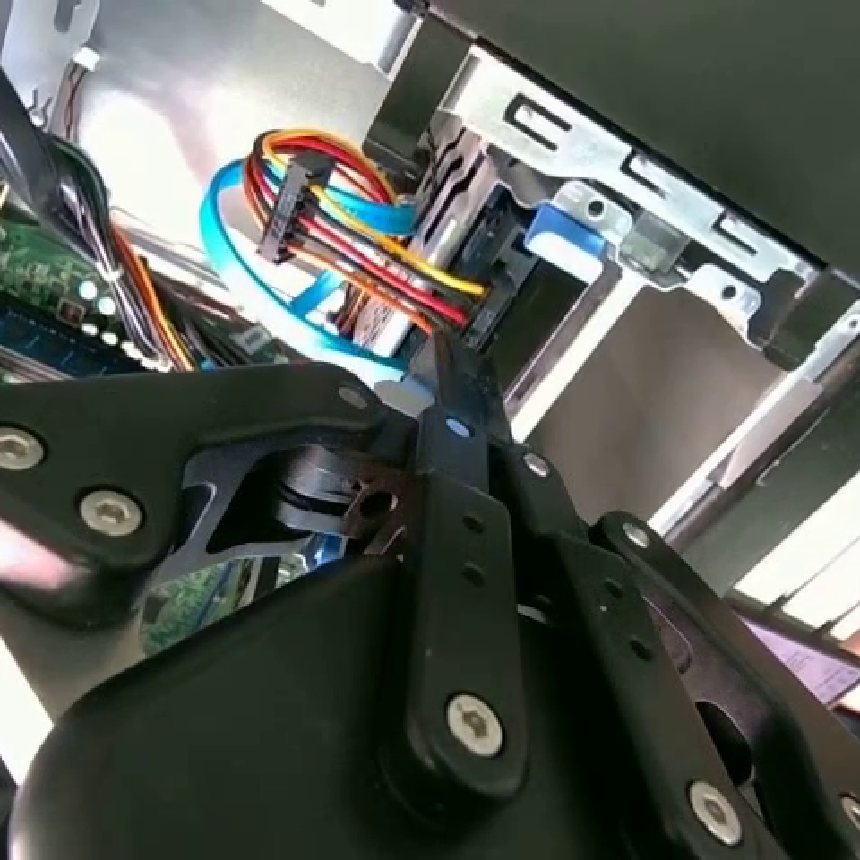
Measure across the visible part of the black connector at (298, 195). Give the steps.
Real span ≈ 2.6 cm
Edges: (270, 261), (317, 152)
Apparent span = √((317 - 270)² + (261 - 152)²) = 119 px
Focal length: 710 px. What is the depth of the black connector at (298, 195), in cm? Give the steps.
Depth = focal length · real span / apparent span = 710 · 2.6 / 119 = 15.5 cm
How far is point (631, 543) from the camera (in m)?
0.12
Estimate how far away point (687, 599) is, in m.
0.11
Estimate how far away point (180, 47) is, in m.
0.27
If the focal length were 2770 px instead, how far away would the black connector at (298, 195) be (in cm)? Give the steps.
Depth = focal length · real span / apparent span = 2770 · 2.6 / 119 = 60.5 cm
